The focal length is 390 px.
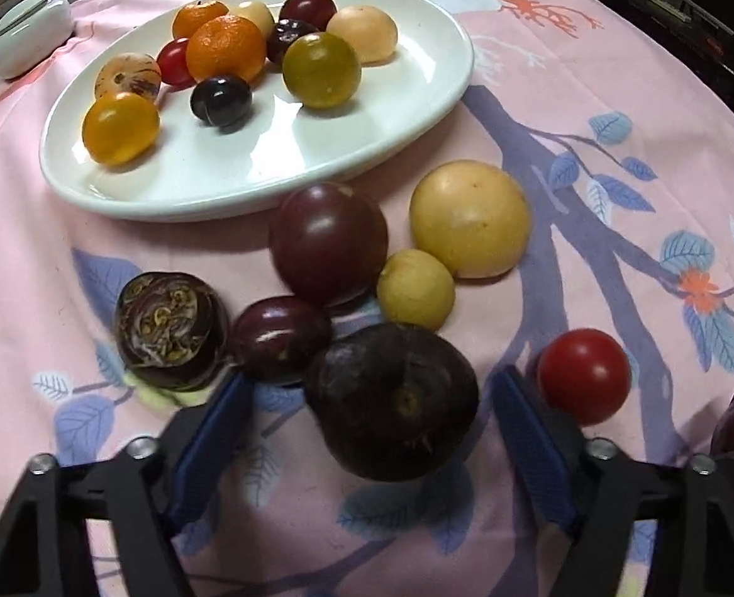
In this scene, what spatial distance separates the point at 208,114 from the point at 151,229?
6.3cm

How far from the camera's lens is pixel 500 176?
127 mm

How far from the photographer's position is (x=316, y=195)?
114mm

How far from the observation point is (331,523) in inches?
3.92

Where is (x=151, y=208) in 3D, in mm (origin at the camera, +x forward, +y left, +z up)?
(115, 74, 30)

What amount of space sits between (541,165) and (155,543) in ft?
0.651

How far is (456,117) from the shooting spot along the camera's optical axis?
185 mm

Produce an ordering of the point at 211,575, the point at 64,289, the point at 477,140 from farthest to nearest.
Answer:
1. the point at 477,140
2. the point at 64,289
3. the point at 211,575

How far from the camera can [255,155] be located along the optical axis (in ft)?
0.539

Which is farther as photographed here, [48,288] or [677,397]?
[48,288]

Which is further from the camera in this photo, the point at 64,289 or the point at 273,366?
the point at 64,289

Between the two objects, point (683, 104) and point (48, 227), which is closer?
point (48, 227)

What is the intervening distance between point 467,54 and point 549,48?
0.412 feet

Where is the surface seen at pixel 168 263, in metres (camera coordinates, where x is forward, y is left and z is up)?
(0.142, 0.081, 0.013)

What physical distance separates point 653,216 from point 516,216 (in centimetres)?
9.8

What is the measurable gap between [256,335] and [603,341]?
101 millimetres

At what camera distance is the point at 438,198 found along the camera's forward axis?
0.124m

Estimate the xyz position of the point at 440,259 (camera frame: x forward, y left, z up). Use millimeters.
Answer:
(127, -25, 13)

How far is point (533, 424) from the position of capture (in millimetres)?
87

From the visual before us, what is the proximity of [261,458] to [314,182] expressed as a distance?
8.8 cm

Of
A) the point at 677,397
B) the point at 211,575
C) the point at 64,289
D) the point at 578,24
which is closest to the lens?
the point at 211,575

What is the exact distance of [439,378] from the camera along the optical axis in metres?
0.100

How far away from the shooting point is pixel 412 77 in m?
0.189
